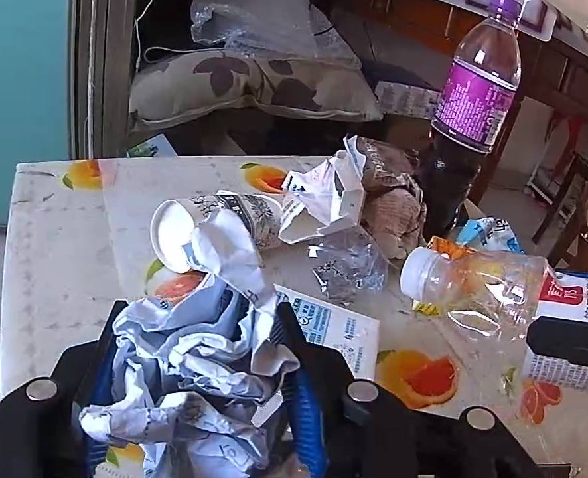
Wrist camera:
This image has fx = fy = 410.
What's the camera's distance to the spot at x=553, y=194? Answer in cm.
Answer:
approximately 182.9 cm
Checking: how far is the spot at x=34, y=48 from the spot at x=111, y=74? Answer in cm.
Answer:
approximately 29.6 cm
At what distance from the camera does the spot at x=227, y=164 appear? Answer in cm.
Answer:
approximately 42.2 cm
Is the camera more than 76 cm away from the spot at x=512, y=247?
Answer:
no
